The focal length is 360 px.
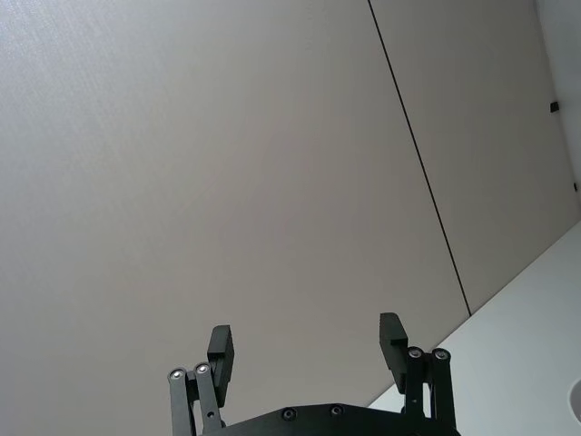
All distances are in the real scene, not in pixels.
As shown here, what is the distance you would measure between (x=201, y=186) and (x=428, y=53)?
42.3cm

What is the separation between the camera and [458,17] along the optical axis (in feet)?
1.953

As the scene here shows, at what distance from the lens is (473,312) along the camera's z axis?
614 millimetres

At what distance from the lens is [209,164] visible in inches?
16.05

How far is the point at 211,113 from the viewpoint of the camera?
1.339 ft

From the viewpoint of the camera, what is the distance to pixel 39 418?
32.9 cm

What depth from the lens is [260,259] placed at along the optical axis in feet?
1.433

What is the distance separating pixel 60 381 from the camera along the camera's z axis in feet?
1.106

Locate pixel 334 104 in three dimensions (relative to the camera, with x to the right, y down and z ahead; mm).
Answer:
(57, -146, 486)

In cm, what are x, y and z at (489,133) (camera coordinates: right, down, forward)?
(35.4, -14.2, 63.7)

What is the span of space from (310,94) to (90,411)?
432 mm

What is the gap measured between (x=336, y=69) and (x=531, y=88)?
458 millimetres

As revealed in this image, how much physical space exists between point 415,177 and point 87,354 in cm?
48.5

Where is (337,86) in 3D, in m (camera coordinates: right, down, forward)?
(0.061, -0.172, 0.487)

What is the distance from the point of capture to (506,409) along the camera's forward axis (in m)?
0.428

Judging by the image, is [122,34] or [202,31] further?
[202,31]

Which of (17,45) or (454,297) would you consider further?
(454,297)

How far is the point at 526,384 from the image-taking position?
44.8 centimetres

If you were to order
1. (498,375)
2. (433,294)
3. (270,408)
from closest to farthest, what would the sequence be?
(270,408) < (498,375) < (433,294)

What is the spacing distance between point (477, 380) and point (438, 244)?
0.657ft

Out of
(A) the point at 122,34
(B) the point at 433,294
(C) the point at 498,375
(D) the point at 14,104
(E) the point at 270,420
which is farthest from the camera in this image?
(B) the point at 433,294

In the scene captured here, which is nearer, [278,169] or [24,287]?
[24,287]

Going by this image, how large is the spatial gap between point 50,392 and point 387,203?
0.455 meters
